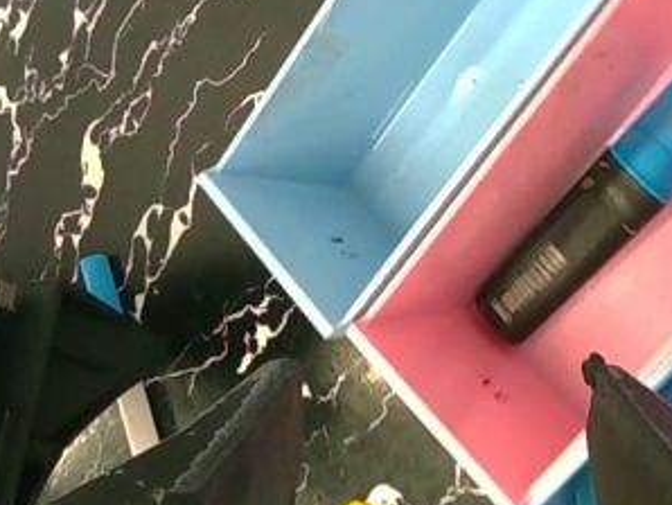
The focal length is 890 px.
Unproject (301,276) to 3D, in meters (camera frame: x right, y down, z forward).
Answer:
(-0.010, 0.008, 0.282)

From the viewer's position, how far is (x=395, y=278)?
265 millimetres

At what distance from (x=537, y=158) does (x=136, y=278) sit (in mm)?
227

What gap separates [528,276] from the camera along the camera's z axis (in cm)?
29.6

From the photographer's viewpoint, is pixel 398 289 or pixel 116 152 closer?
pixel 398 289

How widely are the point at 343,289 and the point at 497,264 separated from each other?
0.187 ft

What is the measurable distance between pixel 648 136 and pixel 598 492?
16.3 centimetres

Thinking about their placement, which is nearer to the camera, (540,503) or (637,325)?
(540,503)

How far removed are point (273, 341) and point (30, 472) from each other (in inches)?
4.16

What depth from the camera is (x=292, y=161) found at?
1.053ft

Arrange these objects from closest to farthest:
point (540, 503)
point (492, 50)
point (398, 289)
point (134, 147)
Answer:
point (540, 503), point (398, 289), point (492, 50), point (134, 147)

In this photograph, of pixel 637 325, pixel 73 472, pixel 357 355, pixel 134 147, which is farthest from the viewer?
pixel 73 472

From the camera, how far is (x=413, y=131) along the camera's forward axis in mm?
336

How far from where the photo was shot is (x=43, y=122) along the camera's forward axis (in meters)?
0.460

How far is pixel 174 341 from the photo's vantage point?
1.361 feet

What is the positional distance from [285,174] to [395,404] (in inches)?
3.97

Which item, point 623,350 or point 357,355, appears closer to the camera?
point 623,350

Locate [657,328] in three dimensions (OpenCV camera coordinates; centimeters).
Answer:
(10.7, 2.5, 28.4)

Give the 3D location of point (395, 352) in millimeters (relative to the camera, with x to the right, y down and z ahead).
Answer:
(18, 30, 267)

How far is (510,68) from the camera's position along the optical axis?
313 millimetres

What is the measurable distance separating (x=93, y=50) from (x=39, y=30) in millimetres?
41

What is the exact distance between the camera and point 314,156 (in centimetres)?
32.8

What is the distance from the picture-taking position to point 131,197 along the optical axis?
427mm
